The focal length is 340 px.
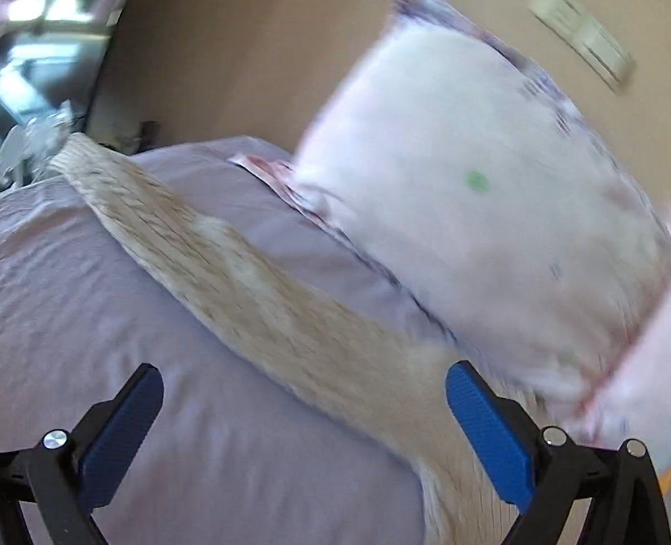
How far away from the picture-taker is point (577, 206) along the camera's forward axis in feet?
1.07

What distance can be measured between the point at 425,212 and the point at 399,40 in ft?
0.70

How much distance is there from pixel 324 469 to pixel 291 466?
0.02 meters

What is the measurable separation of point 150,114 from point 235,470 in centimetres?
78.0

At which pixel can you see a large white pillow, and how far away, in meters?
(485, 219), 0.331 meters

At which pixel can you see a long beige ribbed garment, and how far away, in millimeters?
[247, 287], 243 millimeters

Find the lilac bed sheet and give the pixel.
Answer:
(2, 298)

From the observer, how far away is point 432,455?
0.23 metres

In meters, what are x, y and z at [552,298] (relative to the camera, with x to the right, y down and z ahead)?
(0.262, 0.031, 0.351)

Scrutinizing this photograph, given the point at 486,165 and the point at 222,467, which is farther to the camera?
the point at 486,165

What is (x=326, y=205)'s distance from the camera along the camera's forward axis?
0.35 m

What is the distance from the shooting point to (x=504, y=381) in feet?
1.22

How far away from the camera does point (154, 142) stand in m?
0.66

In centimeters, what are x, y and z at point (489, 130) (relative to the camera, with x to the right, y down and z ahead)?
(16.7, -15.0, 31.6)

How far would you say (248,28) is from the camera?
525 millimetres

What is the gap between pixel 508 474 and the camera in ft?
0.22

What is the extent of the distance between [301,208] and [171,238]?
16.2cm

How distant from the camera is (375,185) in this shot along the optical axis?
338 millimetres

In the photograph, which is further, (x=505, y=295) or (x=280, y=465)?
(x=505, y=295)

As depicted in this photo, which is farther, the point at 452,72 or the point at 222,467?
the point at 452,72
